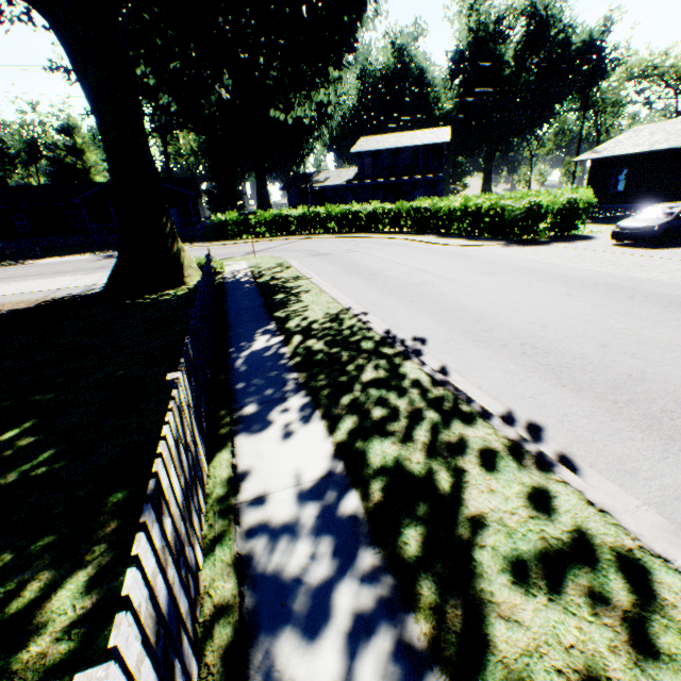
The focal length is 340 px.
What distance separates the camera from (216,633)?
7.68 ft

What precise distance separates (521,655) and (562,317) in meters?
7.25

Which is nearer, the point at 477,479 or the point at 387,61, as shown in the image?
the point at 477,479

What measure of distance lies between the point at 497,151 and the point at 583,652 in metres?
86.6

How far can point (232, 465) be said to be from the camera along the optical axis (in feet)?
12.7

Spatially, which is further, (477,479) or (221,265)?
(221,265)

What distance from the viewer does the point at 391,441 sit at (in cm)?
407

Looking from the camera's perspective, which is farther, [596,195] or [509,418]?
[596,195]

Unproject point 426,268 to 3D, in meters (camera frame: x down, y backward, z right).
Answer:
(-2.90, -13.73, 3.45)

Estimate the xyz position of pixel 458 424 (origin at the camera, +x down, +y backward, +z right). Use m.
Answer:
(1.05, -4.28, 1.48)

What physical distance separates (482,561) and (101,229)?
47187mm

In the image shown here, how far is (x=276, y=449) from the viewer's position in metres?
4.07

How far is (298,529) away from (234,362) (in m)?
3.97

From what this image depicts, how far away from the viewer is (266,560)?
2812 millimetres

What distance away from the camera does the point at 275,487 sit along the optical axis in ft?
11.6

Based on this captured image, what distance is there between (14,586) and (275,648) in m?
2.37

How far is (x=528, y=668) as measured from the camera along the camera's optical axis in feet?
6.77

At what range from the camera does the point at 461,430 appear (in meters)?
4.16

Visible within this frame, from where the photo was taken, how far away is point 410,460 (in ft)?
12.3

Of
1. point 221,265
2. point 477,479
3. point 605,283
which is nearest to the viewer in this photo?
point 477,479

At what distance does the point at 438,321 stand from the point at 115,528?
6.90 metres

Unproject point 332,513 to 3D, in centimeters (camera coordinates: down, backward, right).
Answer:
(162, -319, -7)

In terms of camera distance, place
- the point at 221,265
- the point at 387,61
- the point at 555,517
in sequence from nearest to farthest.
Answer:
the point at 555,517, the point at 221,265, the point at 387,61
